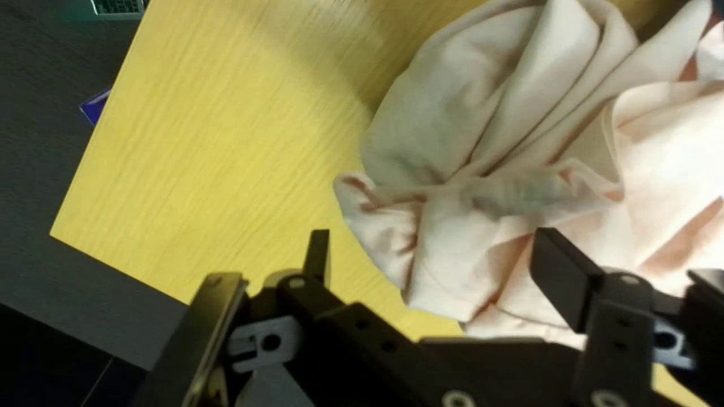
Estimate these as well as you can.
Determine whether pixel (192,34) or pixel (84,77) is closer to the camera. Pixel (192,34)
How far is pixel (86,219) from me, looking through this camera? 34 cm
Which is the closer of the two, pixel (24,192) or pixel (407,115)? Pixel (407,115)
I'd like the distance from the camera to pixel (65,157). 123 cm
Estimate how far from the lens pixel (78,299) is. 153 cm
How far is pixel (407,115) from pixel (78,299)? 173 cm
